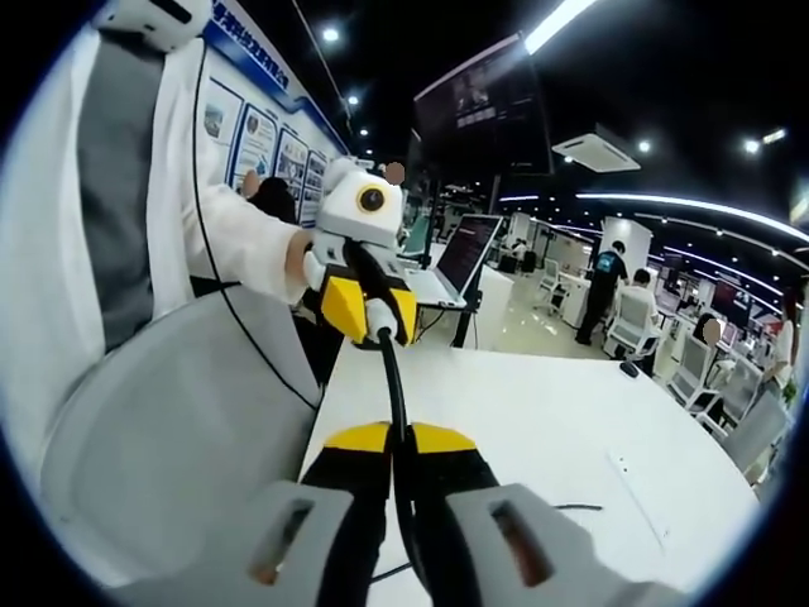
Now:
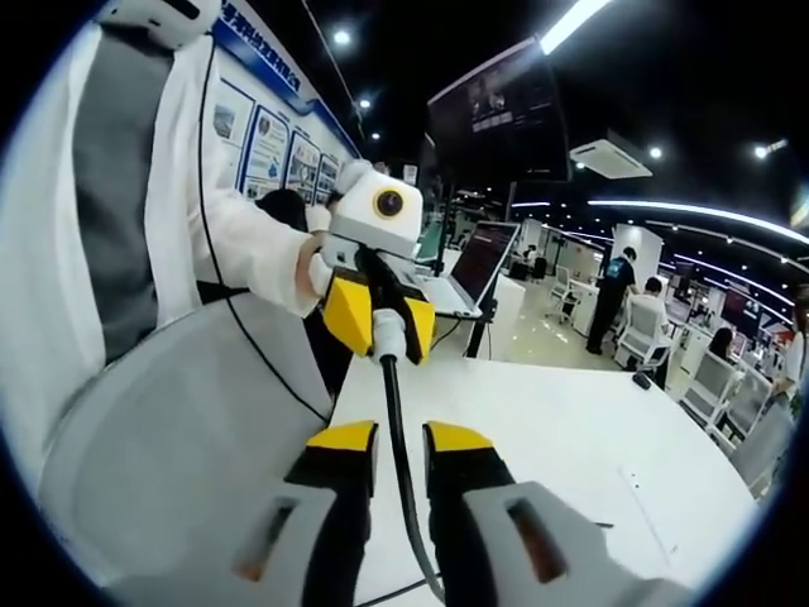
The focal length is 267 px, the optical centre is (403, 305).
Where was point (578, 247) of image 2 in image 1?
[567, 240]
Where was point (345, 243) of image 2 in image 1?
[333, 238]
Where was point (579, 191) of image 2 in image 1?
[567, 185]
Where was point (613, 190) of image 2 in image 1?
[602, 183]
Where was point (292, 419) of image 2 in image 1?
[284, 409]
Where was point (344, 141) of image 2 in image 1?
[332, 137]
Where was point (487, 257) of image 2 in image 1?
[471, 249]
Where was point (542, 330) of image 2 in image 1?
[532, 322]
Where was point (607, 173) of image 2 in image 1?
[595, 167]
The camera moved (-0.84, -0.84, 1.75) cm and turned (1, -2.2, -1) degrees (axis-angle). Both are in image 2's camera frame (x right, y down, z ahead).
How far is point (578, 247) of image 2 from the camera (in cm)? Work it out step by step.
Same point in image 1: (567, 240)
Lens distortion: too large to triangulate
Depth ≈ 488.5 cm
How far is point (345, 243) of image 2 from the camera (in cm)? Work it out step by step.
Same point in image 1: (333, 238)
Lens distortion: small
Without the rotation = (333, 238) rotated by (-1, 2.2, 1) degrees = (345, 242)
Disparity in y = 242 - 243 = -1 px, too small to triangulate
Depth ≈ 21.3 cm
